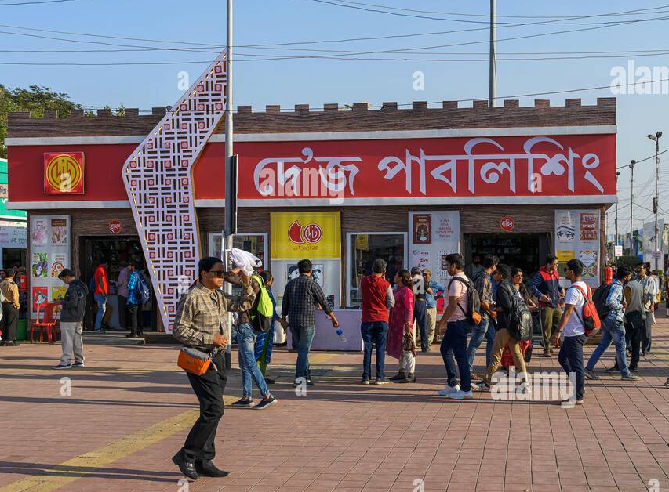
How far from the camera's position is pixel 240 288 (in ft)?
35.6

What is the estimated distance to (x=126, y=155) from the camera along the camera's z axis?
21.2m

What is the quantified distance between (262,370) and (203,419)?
223 inches

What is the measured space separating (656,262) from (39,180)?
37.4 m

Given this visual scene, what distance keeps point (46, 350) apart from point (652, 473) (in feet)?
45.8

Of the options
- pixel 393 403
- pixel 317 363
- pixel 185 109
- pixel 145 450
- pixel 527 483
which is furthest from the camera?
pixel 185 109

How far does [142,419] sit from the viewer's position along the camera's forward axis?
1055cm

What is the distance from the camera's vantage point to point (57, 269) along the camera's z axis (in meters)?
21.5

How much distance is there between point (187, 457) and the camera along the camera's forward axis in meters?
7.49

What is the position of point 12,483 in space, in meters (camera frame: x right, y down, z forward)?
(-2.64, 1.95, 7.35)

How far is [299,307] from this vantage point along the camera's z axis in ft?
41.5

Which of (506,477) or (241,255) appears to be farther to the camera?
(241,255)

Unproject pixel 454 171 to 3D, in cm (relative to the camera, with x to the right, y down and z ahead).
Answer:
(269, -166, 2023)

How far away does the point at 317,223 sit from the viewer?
67.5 feet

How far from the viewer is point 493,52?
28.6 meters

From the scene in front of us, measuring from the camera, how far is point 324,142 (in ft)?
67.6

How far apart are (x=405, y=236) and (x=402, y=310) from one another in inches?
273

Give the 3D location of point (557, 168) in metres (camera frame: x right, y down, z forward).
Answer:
(4.88, -1.70, 19.85)

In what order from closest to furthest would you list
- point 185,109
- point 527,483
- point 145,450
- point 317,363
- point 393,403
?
point 527,483
point 145,450
point 393,403
point 317,363
point 185,109

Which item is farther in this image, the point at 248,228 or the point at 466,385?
the point at 248,228

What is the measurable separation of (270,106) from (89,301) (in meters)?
6.83

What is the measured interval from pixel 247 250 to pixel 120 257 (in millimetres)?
3907

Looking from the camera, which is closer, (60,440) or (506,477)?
(506,477)
